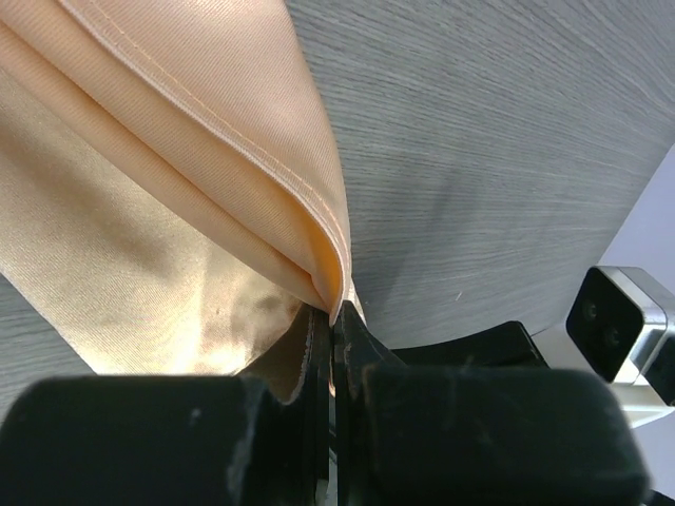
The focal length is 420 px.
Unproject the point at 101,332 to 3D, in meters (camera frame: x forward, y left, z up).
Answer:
(0.135, 0.078, -0.025)

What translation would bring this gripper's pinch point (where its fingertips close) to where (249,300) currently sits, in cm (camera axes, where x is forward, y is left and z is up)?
(0.9, 3.1, 0.1)

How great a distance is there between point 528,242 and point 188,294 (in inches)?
12.19

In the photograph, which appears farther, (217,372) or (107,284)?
(217,372)

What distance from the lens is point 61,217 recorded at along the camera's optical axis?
0.112 meters

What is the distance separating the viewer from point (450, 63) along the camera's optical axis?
19.0cm

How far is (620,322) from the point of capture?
17.6 cm

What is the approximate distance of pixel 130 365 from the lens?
0.485 feet

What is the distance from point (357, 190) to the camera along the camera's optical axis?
7.63 inches

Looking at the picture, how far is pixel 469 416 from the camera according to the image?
3.2 centimetres

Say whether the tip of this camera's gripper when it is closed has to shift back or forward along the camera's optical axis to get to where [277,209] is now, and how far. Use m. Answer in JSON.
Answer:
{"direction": "back", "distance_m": 0.019}

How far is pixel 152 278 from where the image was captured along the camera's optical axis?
135 mm

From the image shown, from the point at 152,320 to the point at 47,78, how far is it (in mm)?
79

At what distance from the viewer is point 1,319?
0.125m

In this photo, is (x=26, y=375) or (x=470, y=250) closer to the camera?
(x=26, y=375)

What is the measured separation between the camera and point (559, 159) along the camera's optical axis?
317mm

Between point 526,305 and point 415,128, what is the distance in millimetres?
327

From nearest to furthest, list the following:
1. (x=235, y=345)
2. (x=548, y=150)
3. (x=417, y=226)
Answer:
1. (x=235, y=345)
2. (x=417, y=226)
3. (x=548, y=150)

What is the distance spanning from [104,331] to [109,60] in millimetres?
84

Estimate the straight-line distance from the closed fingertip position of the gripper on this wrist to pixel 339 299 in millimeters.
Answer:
16

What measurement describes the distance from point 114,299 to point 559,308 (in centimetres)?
56.1

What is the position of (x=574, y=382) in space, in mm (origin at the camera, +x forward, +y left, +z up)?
(34, -19, -10)

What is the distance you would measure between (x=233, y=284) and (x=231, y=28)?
0.083 m

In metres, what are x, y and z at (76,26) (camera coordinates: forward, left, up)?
(0.094, 0.060, 0.052)

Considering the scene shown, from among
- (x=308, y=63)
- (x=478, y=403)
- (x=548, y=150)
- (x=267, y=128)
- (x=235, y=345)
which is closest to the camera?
(x=478, y=403)

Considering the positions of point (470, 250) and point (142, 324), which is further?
point (470, 250)

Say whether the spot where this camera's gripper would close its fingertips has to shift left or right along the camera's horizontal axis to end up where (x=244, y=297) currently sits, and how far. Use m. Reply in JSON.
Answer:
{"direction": "left", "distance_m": 0.032}
